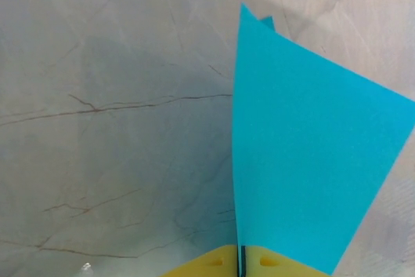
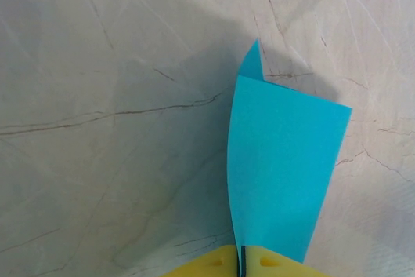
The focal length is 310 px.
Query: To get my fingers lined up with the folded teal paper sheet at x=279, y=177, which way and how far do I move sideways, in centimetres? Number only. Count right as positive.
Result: +1.5
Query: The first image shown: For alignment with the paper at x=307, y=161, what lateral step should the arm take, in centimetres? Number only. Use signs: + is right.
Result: +2.8
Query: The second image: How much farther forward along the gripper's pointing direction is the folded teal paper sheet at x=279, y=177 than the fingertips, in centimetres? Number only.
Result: 3.7
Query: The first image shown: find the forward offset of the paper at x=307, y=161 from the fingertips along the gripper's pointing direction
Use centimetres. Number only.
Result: 4.6
